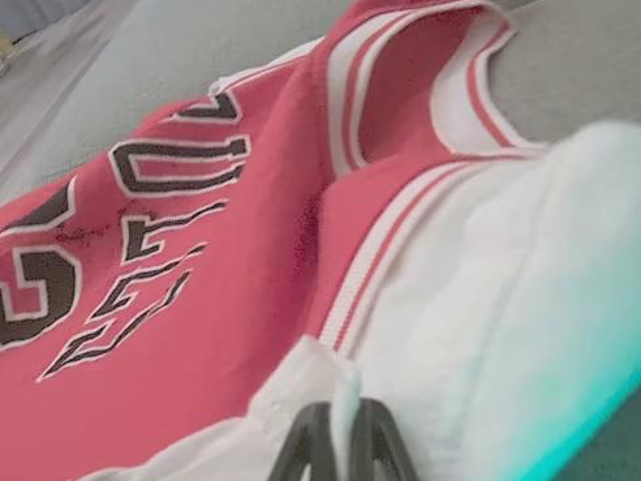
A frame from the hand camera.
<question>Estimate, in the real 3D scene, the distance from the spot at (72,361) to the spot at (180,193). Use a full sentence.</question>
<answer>The straight-line distance between the spot at (72,361) and the spot at (180,193) is 0.086 metres.</answer>
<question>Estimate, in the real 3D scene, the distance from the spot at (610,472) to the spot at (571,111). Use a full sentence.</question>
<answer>The straight-line distance between the spot at (610,472) and the spot at (571,111) is 0.134 metres.</answer>
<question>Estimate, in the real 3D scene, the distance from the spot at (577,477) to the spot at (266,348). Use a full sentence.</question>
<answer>The straight-line distance between the spot at (577,477) and the spot at (266,348) is 0.084 metres.</answer>
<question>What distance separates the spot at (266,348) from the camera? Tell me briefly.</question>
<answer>The spot at (266,348) is at a depth of 0.170 metres.</answer>
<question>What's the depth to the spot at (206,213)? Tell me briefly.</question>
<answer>The camera depth at the spot at (206,213) is 0.251 metres.</answer>
